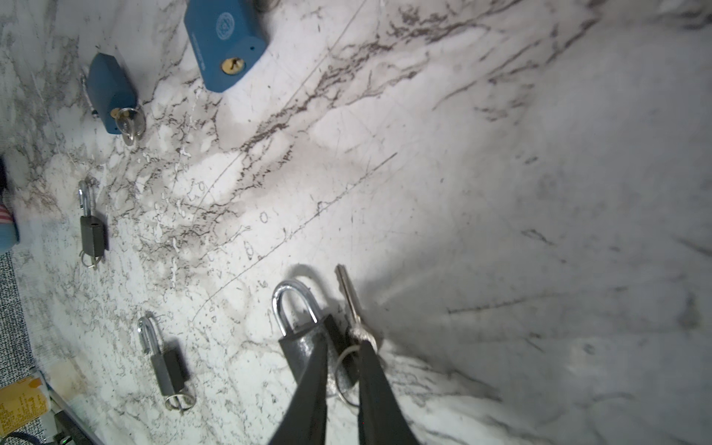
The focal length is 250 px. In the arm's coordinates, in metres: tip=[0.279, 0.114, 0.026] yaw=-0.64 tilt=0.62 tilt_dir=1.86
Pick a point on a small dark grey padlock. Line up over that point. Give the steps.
Small dark grey padlock: pixel (304, 343)
Where the gripper would land: (357, 337)
Error right in the picture: about -0.022 m
Error up in the picture: about -0.004 m
Picture right, in the arm's axes = (cos(yaw), sin(yaw)) = (cos(-0.64), sin(-0.64)) = (0.802, -0.597)
Picture up, in the arm's axes = (-sin(yaw), cos(yaw)) = (0.597, 0.802)
Move = error right * picture right + error up * picture up = -0.022 * (0.802, -0.597) + (-0.004) * (0.597, 0.802) = (-0.020, 0.010) m
New position = tip + move = (0.279, 0.114) + (-0.020, 0.010) = (0.259, 0.124) m
Length of the move = sqrt((-0.020)^2 + 0.010^2) = 0.022 m
Lined up to begin with (within 0.02 m)? 0.022 >= 0.02, so no
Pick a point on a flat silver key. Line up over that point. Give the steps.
Flat silver key: pixel (349, 297)
Where the gripper would land: (357, 337)
Error right in the picture: about -0.005 m
Error up in the picture: about 0.015 m
Picture right, in the arm's axes = (cos(yaw), sin(yaw)) = (cos(-0.64), sin(-0.64)) = (0.802, -0.597)
Picture up, in the arm's axes = (-sin(yaw), cos(yaw)) = (0.597, 0.802)
Move = error right * picture right + error up * picture up = -0.005 * (0.802, -0.597) + 0.015 * (0.597, 0.802) = (0.005, 0.015) m
New position = tip + move = (0.279, 0.114) + (0.005, 0.015) = (0.284, 0.129) m
Length of the move = sqrt(0.005^2 + 0.015^2) = 0.016 m
Lined up to begin with (within 0.02 m)? 0.016 < 0.02, so yes
